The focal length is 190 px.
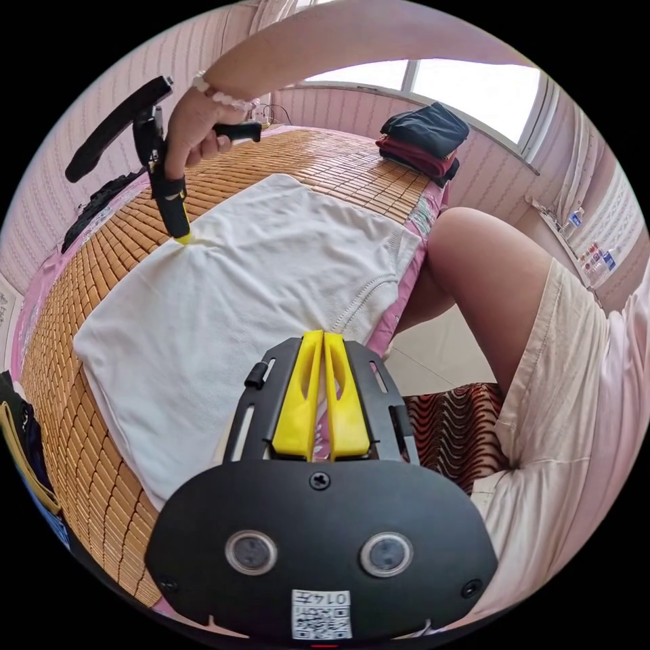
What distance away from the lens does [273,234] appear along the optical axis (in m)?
0.27

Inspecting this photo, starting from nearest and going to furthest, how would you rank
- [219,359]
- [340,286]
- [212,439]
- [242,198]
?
[212,439] → [219,359] → [340,286] → [242,198]

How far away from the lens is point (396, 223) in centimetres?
31.5

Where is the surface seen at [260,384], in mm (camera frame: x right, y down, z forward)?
(-30, 24, 82)

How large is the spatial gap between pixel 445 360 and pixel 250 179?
3.724ft

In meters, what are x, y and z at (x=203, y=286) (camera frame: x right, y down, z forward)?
(-0.163, -0.060, 0.217)

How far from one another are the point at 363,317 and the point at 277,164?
0.57 metres

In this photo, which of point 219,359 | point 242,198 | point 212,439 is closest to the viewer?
point 212,439

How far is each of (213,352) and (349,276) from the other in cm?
18.7

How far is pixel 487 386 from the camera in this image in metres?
0.22

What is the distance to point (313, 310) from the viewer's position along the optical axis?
21.7cm

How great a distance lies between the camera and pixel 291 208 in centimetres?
30.3

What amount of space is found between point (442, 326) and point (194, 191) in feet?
4.19

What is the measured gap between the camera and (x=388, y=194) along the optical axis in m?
0.38

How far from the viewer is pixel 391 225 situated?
0.31 metres

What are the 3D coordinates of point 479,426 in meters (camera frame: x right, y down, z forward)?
(0.205, 0.126, 0.189)

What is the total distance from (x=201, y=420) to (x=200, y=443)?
23mm

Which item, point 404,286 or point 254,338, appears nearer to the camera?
point 254,338

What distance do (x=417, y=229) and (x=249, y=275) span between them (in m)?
0.35

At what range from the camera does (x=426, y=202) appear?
0.42 metres

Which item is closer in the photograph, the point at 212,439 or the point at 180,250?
the point at 212,439

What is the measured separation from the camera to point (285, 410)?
0.239ft

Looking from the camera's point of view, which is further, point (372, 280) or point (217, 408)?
point (372, 280)
